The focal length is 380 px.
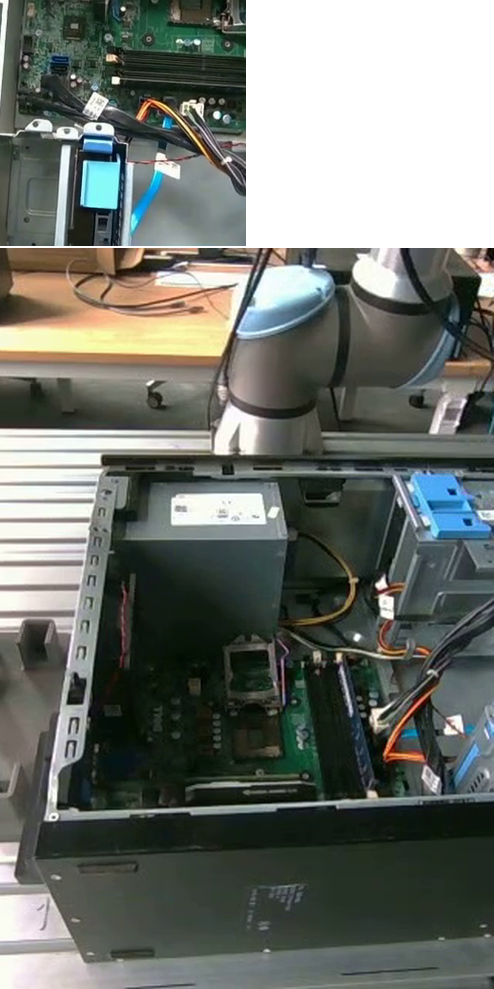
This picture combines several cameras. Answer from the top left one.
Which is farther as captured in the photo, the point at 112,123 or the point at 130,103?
the point at 130,103

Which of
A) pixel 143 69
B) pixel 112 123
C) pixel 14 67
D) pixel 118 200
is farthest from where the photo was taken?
pixel 143 69

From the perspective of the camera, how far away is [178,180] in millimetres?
376

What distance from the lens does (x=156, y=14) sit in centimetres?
36.5

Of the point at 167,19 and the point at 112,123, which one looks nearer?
the point at 112,123

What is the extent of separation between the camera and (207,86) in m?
0.335

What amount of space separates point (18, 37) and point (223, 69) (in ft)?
0.626

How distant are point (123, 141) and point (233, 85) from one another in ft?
0.357

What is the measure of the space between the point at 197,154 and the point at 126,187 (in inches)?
4.42

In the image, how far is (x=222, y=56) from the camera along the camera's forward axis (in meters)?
0.360

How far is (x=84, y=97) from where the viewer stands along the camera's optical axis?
1.160 ft

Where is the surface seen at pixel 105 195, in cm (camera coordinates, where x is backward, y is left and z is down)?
(-21.4, 1.0, 4.1)

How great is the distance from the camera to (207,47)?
36.7cm

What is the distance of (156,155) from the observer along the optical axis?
312mm

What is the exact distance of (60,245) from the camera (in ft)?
0.702

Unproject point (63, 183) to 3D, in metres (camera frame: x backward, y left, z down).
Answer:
(-0.216, 0.034, 0.035)

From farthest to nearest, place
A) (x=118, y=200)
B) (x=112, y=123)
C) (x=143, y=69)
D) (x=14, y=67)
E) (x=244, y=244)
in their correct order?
(x=244, y=244)
(x=143, y=69)
(x=14, y=67)
(x=112, y=123)
(x=118, y=200)

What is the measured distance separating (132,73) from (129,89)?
0.65 inches

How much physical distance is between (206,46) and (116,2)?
3.72 inches

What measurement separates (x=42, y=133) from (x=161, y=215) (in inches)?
7.74

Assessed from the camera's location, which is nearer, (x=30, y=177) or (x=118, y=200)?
(x=118, y=200)

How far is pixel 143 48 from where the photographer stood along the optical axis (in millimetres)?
363

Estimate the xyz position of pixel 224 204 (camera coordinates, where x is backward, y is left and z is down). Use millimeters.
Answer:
(-378, -98, 79)
